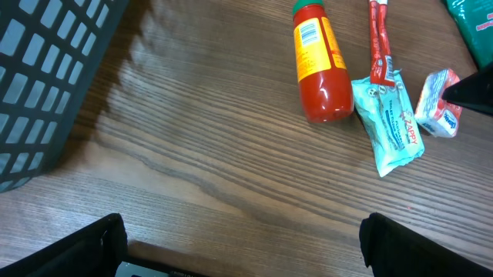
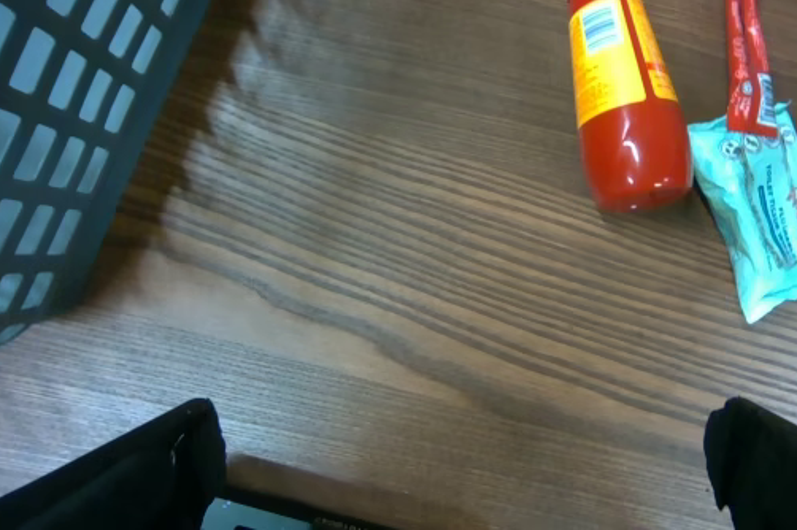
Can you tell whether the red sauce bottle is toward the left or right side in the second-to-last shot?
right
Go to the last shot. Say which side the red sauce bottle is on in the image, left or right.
right
